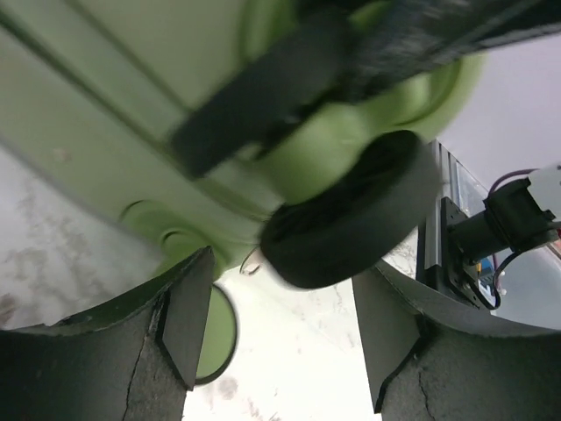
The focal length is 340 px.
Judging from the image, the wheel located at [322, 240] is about 4.6 cm long.
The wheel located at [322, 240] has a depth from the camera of 7.6 cm.
